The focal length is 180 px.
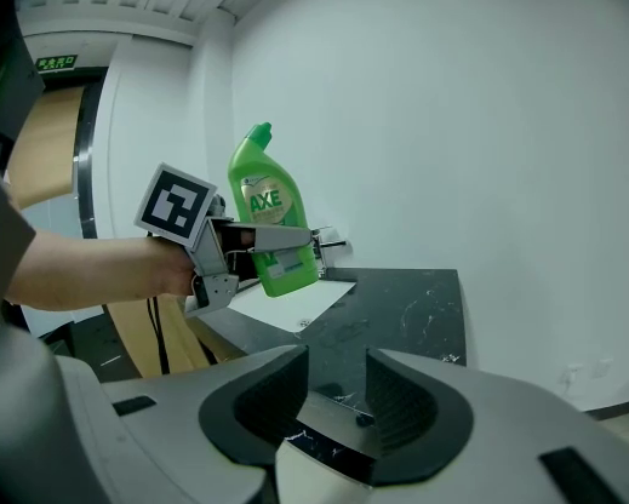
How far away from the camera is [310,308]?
45.5 centimetres

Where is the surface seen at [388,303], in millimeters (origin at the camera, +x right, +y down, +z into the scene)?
(165, 117, 379)

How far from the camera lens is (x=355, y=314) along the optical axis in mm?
368

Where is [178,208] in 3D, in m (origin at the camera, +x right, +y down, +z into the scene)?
(-0.128, -0.040, 0.153)

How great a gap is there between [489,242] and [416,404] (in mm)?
577

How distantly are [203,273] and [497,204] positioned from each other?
2.177 feet

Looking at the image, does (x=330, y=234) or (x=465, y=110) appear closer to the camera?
(x=465, y=110)

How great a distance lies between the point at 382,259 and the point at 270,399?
0.611m

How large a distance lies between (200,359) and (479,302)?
1500 mm

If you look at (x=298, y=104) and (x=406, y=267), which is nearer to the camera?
(x=406, y=267)

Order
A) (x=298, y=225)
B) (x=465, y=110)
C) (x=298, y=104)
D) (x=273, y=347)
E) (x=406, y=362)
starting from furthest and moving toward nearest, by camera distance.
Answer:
(x=298, y=104)
(x=465, y=110)
(x=273, y=347)
(x=298, y=225)
(x=406, y=362)

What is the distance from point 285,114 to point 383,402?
963mm

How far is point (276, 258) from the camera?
23.6cm

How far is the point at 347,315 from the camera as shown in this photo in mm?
370

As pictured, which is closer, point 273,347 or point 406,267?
point 273,347

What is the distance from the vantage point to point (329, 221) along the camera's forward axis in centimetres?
71.9

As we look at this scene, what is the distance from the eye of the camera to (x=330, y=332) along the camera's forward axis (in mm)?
324

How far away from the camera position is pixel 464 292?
1.503ft

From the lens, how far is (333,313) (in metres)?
0.393

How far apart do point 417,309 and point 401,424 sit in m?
0.313

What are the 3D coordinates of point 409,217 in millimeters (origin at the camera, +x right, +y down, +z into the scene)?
(299, -114, 530)

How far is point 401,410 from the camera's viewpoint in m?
0.063

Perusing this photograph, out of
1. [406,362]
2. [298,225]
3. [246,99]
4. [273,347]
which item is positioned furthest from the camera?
[246,99]
